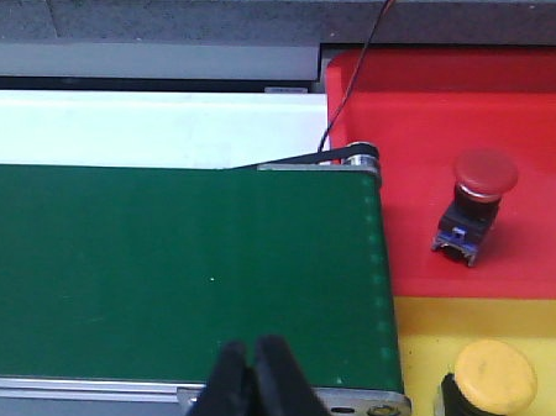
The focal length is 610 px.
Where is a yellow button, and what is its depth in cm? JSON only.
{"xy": [493, 374], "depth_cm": 29.2}
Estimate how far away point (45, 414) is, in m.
0.344
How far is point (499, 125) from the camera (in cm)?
51.3
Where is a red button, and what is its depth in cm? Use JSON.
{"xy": [488, 173], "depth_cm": 37.1}
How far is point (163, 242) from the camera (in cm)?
35.7
